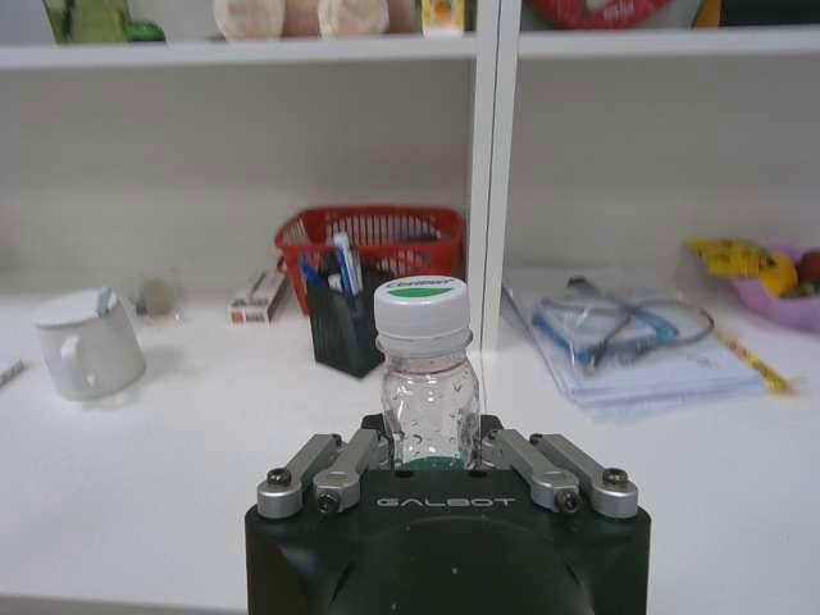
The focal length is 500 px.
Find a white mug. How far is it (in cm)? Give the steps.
Pixel: (85, 346)
Edge pixels: (71, 295), (107, 396)
Size in the image = √((107 − 71)² + (396 − 295)²) = 107 px
True size ≈ 11.7 cm
Distance from the camera = focal length × true size ÷ size in the image = 500 × 11.7 ÷ 107 = 54.7 cm
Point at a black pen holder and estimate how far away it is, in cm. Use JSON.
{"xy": [340, 336], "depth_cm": 55.0}
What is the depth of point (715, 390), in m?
0.525
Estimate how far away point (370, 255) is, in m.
0.614
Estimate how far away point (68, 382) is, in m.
0.528
